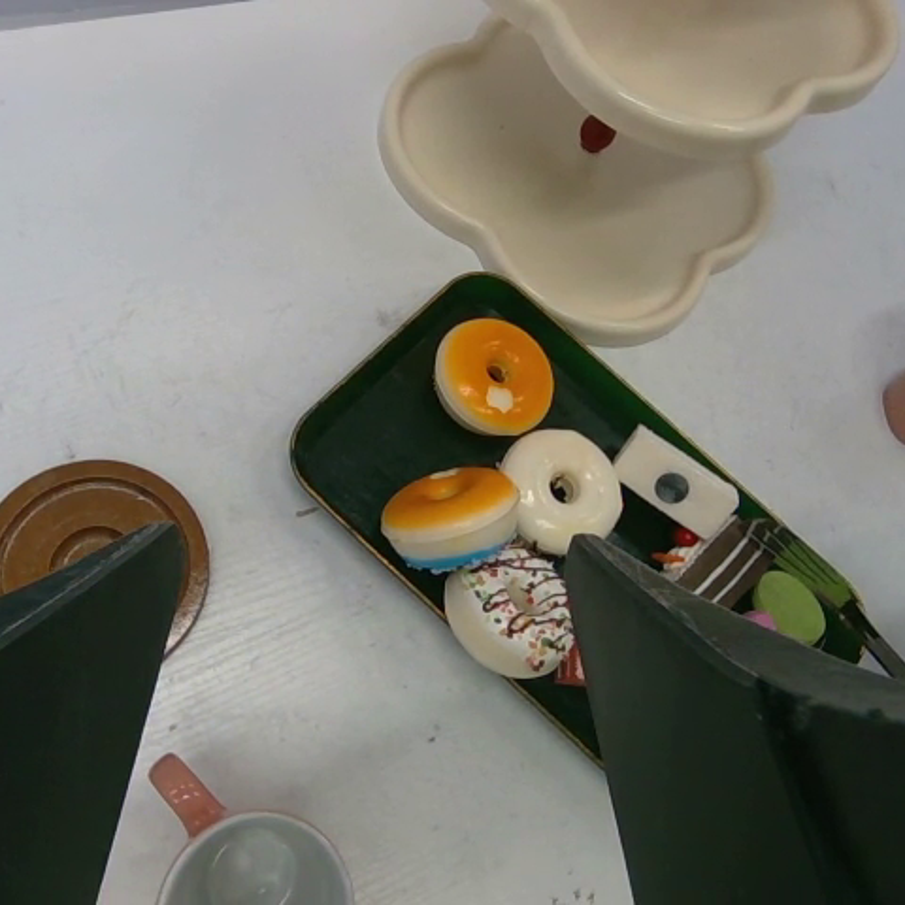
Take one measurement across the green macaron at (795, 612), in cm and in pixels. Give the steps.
Real size ≈ 4.5 cm
Endpoints: (761, 578), (821, 638)
Apparent size = √((821 - 761)² + (638 - 578)²) = 85 px
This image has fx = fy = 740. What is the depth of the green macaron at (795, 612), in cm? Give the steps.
Depth = focal length × real size / apparent size = 740 × 4.5 / 85 = 39.2 cm
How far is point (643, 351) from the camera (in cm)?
47.6
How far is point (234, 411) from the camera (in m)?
0.404
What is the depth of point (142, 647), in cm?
12.9
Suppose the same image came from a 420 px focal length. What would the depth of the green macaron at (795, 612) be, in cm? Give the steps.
Depth = focal length × real size / apparent size = 420 × 4.5 / 85 = 22.2 cm
